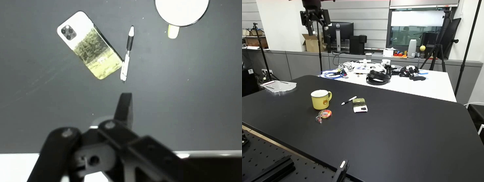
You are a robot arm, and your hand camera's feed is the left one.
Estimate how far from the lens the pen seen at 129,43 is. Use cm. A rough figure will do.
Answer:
Roughly 53 centimetres.
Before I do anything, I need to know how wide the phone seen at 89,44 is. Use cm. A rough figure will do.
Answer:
Roughly 7 centimetres.
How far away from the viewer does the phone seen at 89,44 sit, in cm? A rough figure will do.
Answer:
Roughly 53 centimetres.
